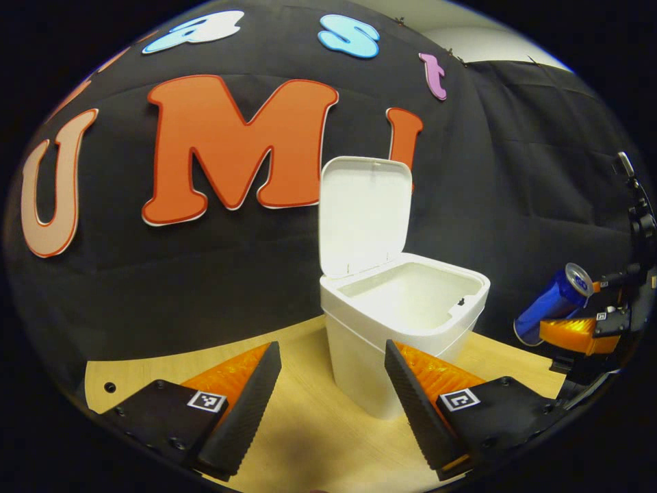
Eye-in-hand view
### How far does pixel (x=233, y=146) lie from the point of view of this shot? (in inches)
12.7 in

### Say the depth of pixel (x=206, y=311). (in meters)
0.399 m

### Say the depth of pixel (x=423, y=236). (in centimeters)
70.4 cm

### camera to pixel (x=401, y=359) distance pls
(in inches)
4.3 in

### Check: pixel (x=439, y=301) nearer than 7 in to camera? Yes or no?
No

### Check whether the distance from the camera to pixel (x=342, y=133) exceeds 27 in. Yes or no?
No

